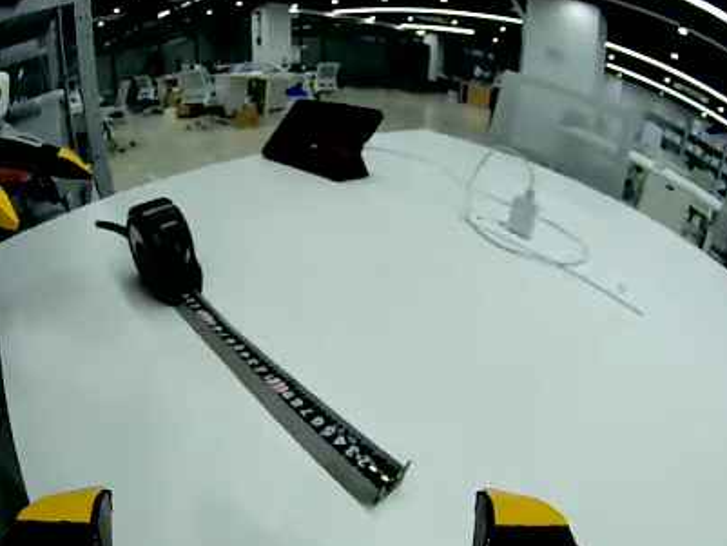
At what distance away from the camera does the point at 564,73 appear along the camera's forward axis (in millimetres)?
3298

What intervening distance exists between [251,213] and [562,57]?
4249mm

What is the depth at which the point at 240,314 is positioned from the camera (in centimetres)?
31.2

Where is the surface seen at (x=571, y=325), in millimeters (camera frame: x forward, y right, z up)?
(336, 207, -46)

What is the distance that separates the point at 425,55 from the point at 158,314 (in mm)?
5949

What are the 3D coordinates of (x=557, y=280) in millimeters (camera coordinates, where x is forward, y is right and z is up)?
(402, 225, -4)

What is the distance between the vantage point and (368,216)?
1.596ft

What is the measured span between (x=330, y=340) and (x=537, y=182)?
0.61 meters

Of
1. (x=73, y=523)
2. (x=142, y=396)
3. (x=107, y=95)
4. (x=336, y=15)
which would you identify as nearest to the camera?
(x=73, y=523)

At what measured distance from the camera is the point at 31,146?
0.26 meters

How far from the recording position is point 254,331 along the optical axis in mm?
295

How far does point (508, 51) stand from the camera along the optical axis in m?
4.35

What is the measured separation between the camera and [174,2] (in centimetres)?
413.4

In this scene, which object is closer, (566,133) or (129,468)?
(129,468)

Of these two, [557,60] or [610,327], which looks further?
[557,60]

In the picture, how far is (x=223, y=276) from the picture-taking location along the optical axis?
1.181 feet

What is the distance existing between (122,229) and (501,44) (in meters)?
5.61
